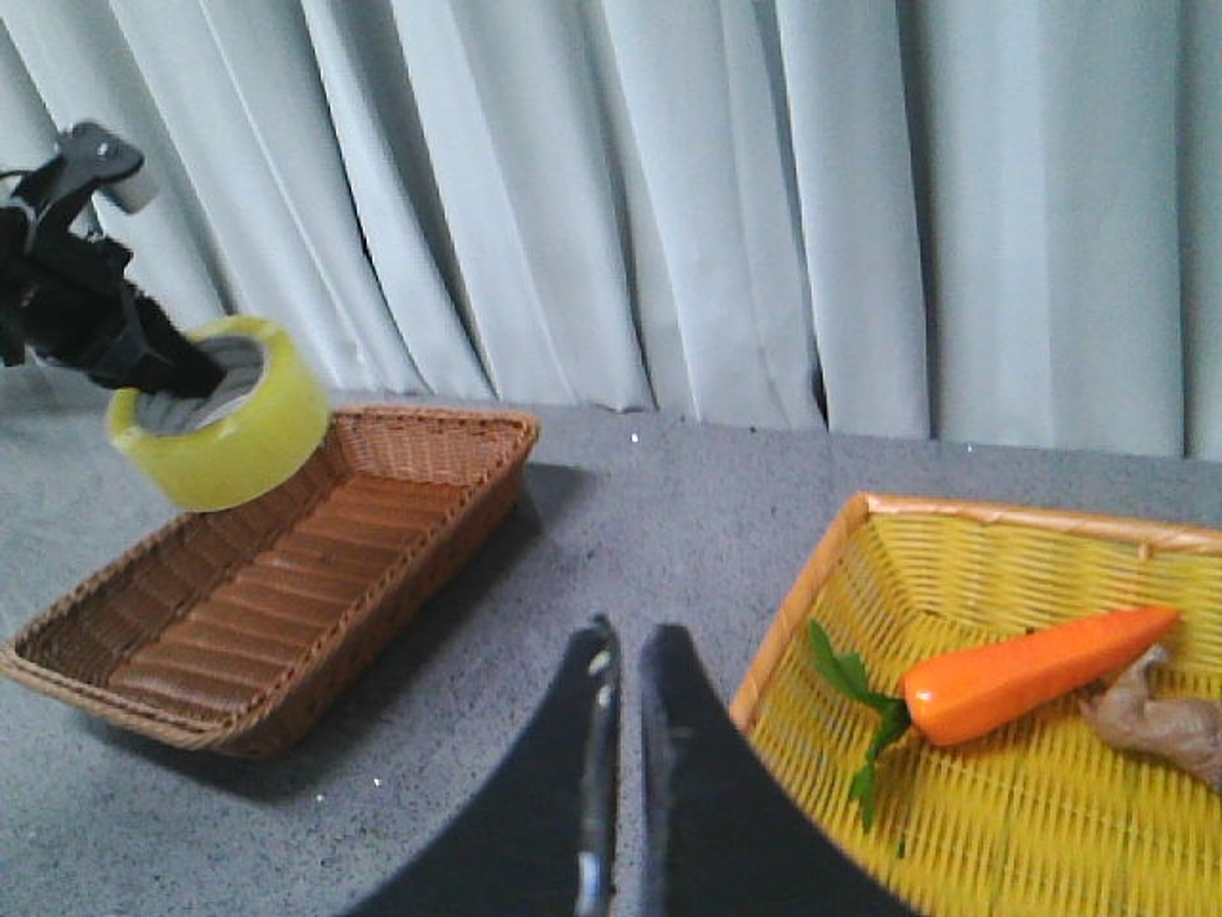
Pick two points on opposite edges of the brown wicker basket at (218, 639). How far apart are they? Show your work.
Physical span ~ 33.5 cm
Opposite edges: (109, 719), (532, 417)
Span in pixels = sqrt((532 - 109)**2 + (719 - 417)**2) = 520 px
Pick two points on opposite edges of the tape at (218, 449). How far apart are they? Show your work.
Physical span ~ 10.0 cm
Opposite edges: (152, 476), (298, 357)
Span in pixels = sqrt((298 - 152)**2 + (476 - 357)**2) = 188 px
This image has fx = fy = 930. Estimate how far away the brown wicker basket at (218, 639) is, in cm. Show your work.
Distance from the camera = focal length * physical span / span in pixels = 930 * 33.5 / 520 = 59.9 cm
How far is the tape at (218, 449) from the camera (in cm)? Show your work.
Distance from the camera = focal length * physical span / span in pixels = 930 * 10.0 / 188 = 49.5 cm
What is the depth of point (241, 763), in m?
0.564
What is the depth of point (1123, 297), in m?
0.586
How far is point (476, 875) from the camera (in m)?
0.066
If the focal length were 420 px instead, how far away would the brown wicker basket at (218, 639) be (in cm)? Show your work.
Distance from the camera = focal length * physical span / span in pixels = 420 * 33.5 / 520 = 27.1 cm
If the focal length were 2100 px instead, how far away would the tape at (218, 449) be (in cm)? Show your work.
Distance from the camera = focal length * physical span / span in pixels = 2100 * 10.0 / 188 = 111.7 cm
